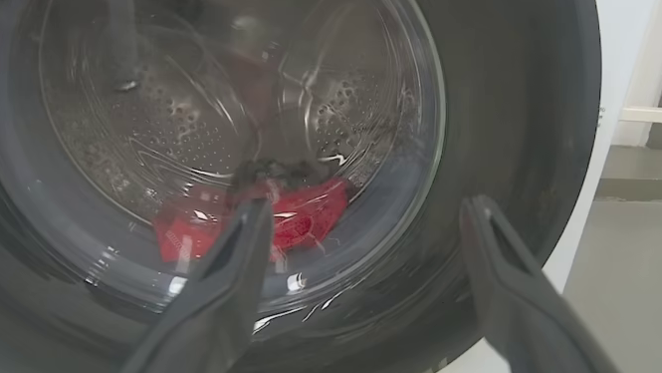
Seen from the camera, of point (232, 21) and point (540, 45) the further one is point (232, 21).
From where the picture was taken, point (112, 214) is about 0.432 m away.
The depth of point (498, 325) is 0.076 m.
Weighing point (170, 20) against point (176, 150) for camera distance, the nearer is point (170, 20).
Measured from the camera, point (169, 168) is 0.430 m away.
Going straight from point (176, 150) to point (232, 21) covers 0.126 m.
